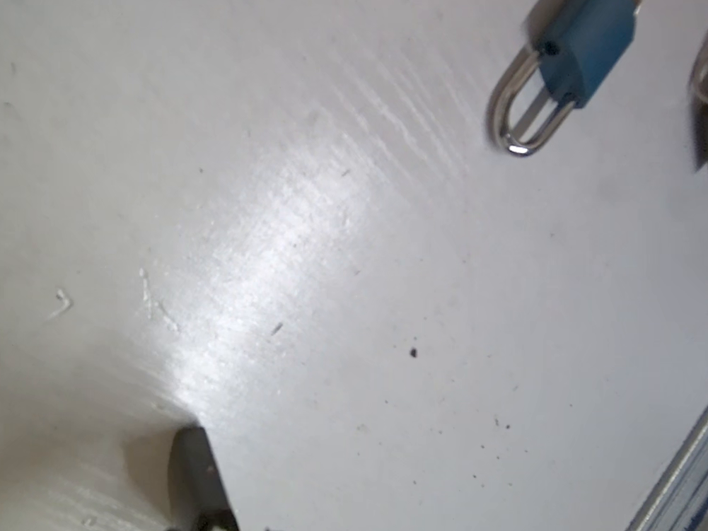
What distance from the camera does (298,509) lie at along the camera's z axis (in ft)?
0.467

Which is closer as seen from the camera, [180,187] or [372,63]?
[180,187]

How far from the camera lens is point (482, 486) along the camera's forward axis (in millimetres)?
202

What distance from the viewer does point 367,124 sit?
0.410 ft

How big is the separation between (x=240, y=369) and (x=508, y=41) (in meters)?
0.111

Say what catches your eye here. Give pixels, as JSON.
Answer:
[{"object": "black padlock", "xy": [196, 479]}]

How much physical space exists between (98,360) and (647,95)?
7.78 inches

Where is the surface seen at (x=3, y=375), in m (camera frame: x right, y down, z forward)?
(-0.071, 0.021, 0.081)

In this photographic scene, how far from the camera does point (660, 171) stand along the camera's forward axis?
0.217 m

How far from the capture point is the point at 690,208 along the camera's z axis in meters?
0.240

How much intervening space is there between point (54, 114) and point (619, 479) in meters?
0.298

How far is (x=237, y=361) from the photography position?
0.116 m

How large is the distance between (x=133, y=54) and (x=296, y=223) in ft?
0.168

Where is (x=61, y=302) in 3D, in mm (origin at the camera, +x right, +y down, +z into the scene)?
(-60, 7, 86)

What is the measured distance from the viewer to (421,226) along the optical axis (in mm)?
146

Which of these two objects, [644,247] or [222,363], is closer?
[222,363]

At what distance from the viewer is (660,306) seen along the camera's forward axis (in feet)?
0.817

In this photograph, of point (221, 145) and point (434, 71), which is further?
point (434, 71)
